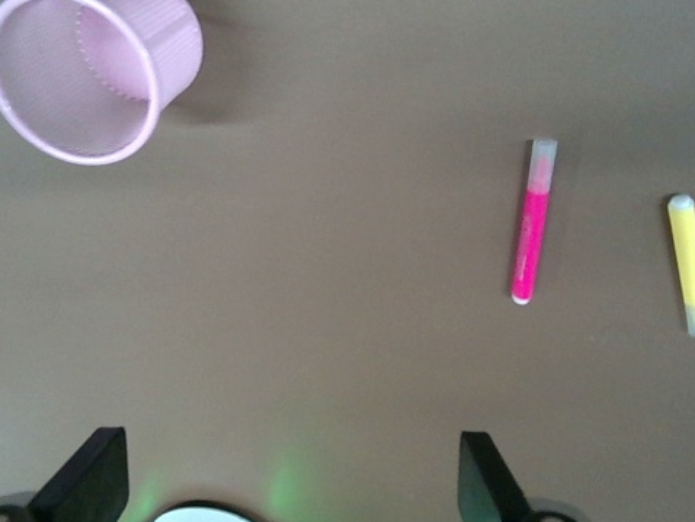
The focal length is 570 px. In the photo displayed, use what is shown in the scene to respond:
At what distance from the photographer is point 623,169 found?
39.0 cm

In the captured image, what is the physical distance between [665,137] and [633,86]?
1.75 inches

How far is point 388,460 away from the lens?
56.9cm

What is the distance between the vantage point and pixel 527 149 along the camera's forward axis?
1.265ft

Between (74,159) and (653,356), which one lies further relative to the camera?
(653,356)

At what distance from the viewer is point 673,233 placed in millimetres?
409

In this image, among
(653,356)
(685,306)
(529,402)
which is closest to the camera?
(685,306)

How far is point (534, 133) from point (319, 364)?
0.26 metres

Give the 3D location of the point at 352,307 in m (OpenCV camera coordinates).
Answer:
(0.004, 0.038, 0.465)

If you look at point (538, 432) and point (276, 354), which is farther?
point (538, 432)

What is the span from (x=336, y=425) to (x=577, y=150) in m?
0.33

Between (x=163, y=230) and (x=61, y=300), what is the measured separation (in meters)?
0.13

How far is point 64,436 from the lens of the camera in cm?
57.8

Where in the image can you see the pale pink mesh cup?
(93, 64)

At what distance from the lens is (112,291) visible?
0.47 metres

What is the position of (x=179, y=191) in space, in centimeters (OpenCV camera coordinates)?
(-12.5, -5.2, 41.5)

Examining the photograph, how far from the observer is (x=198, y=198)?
0.42m

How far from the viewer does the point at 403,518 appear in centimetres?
62.2
